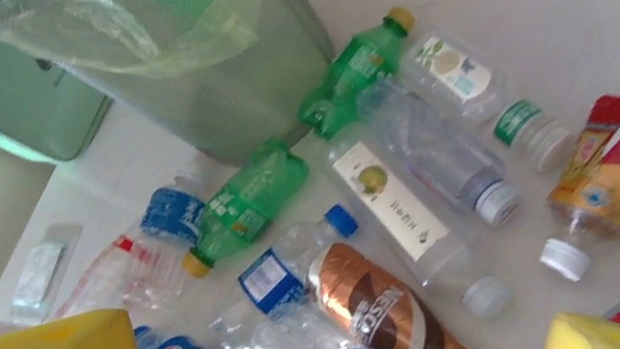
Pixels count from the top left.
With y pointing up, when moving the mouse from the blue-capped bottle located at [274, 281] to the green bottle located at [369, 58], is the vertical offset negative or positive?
positive
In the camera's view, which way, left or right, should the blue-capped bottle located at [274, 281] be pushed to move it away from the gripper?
left
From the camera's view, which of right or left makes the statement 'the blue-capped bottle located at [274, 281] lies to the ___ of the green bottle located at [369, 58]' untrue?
right
